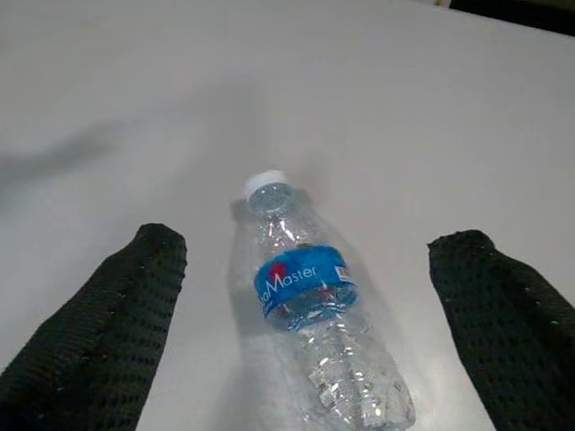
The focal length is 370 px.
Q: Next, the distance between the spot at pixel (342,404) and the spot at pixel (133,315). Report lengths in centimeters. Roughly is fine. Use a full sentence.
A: As the crow flies, the spot at pixel (342,404) to the spot at pixel (133,315) is 15 centimeters.
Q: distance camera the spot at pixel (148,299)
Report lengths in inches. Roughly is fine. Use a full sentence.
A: The spot at pixel (148,299) appears at a camera distance of 3 inches.
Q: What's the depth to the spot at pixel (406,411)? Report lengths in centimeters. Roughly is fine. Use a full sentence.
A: The spot at pixel (406,411) lies at roughly 19 centimeters from the camera.
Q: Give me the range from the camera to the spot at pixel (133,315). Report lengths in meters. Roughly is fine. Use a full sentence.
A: Measured from the camera, the spot at pixel (133,315) is 0.07 meters away.
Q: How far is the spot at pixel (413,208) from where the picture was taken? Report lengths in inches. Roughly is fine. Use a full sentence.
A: The depth of the spot at pixel (413,208) is 10 inches.
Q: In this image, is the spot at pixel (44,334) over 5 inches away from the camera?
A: No
